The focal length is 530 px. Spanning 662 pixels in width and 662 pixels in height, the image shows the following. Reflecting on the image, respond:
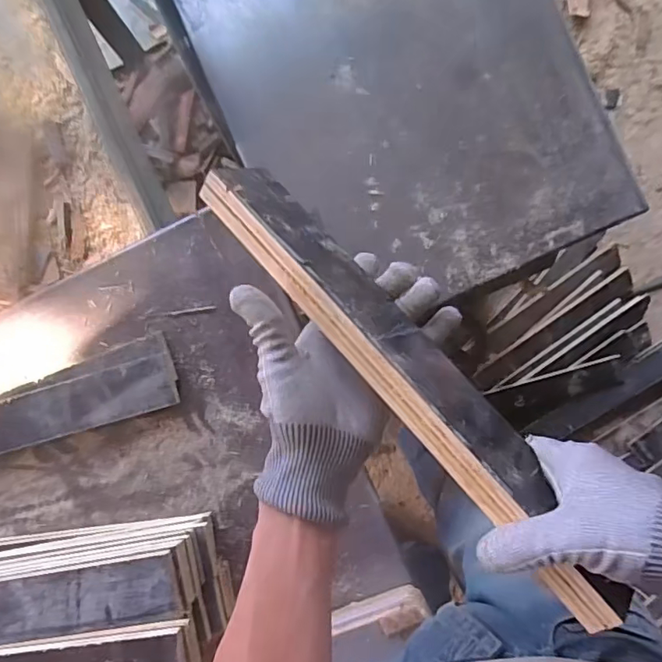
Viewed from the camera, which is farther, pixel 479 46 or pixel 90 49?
pixel 90 49

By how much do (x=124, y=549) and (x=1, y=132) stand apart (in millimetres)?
609

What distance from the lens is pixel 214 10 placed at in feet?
2.18

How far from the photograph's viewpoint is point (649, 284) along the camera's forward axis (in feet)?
4.38

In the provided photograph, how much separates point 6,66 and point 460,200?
64.7cm

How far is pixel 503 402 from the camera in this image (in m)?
1.31

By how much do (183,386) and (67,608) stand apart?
0.888 ft

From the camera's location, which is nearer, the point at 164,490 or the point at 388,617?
the point at 388,617

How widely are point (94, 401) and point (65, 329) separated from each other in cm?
10.6

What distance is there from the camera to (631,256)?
133.9cm

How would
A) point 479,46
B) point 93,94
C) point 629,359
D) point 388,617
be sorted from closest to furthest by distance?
point 388,617
point 479,46
point 93,94
point 629,359

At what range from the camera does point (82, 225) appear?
0.73m

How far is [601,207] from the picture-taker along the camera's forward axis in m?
0.62

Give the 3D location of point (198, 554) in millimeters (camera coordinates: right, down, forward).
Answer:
(-147, 247, 552)

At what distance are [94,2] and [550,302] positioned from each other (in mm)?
1137

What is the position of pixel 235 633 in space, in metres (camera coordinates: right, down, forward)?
(-0.065, 0.204, 0.331)

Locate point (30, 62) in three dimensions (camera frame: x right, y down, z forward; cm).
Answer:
(-41.5, -36.0, 76.4)

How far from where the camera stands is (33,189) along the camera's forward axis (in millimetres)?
746

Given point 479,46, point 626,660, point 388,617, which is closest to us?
point 626,660

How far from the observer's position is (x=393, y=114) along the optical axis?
64.4cm

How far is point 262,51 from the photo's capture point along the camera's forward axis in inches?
26.07

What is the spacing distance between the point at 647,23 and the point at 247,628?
1.56m

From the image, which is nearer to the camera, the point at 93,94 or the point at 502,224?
the point at 502,224
